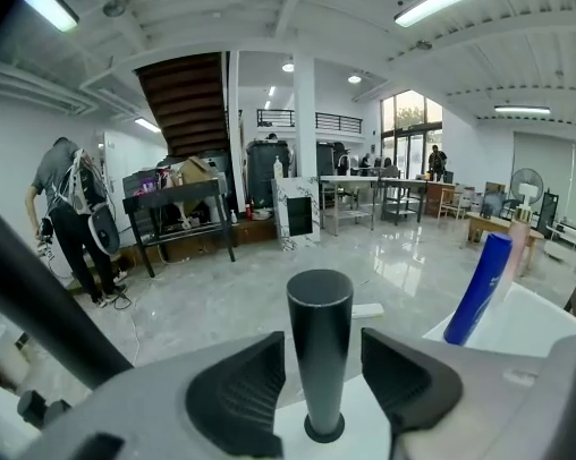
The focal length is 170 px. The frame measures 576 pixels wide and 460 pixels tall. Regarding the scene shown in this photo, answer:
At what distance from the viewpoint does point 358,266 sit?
149.9 cm

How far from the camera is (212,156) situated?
283.9 centimetres

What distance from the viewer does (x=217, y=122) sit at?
3.13m

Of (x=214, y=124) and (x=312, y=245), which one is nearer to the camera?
(x=312, y=245)

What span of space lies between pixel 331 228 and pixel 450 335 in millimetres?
2566

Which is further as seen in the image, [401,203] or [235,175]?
[401,203]

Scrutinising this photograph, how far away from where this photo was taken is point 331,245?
204.1 cm

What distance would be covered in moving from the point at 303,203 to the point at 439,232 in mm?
2294

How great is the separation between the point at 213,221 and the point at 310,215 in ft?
4.43

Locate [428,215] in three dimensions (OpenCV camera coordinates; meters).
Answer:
(3.134, -0.404, 3.104)

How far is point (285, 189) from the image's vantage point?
1816mm

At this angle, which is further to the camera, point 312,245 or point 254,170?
point 254,170

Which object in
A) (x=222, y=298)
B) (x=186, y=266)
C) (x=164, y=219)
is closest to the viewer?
(x=222, y=298)

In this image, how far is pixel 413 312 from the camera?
852 mm

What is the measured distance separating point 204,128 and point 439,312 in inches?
172.30

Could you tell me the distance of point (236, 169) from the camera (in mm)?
2288

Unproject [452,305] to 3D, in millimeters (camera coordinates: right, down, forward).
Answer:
(1156, 520, 794)

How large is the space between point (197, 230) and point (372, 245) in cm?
205.5

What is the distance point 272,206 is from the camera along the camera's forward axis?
98.80 inches

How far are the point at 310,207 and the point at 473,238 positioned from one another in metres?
2.50

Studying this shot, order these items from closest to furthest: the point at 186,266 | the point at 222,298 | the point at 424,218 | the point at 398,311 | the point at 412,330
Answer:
the point at 412,330
the point at 398,311
the point at 222,298
the point at 186,266
the point at 424,218

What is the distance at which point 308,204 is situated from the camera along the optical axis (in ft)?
6.31

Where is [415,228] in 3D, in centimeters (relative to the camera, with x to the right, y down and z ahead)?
(212.3, -7.5, 239.1)
